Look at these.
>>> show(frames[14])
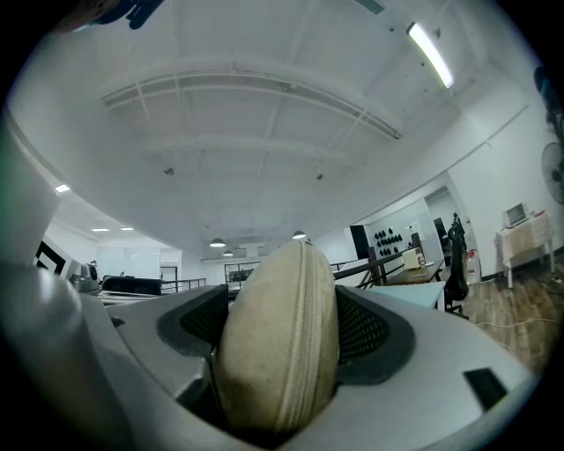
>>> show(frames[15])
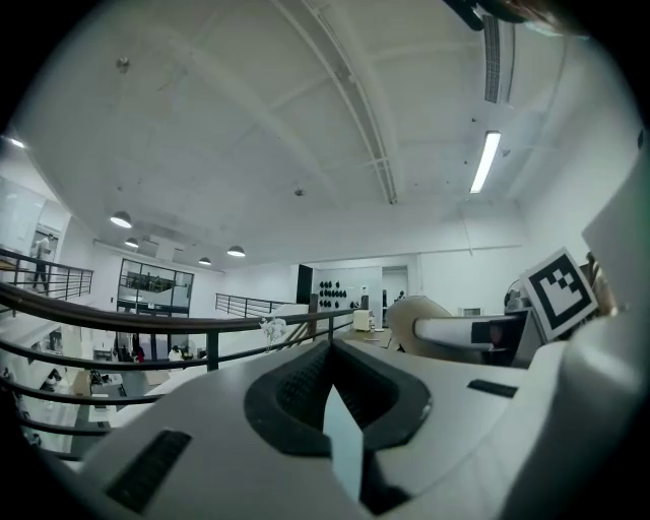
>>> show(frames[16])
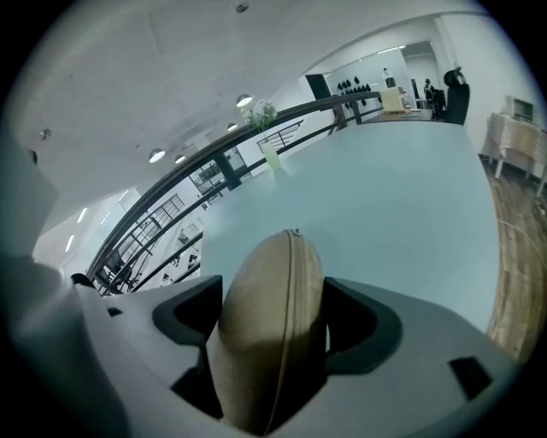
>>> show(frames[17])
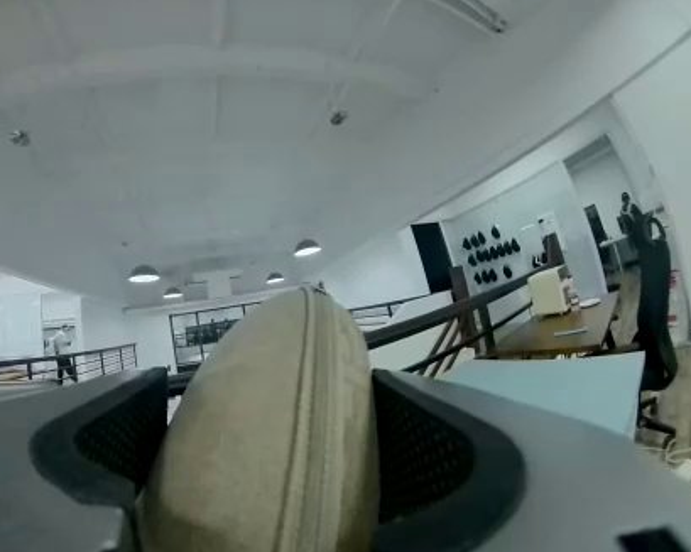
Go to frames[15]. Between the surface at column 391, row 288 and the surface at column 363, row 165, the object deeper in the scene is the surface at column 391, row 288.
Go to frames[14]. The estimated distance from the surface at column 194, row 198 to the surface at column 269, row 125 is 3.4 meters.
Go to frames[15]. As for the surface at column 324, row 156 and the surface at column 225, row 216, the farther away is the surface at column 225, row 216.
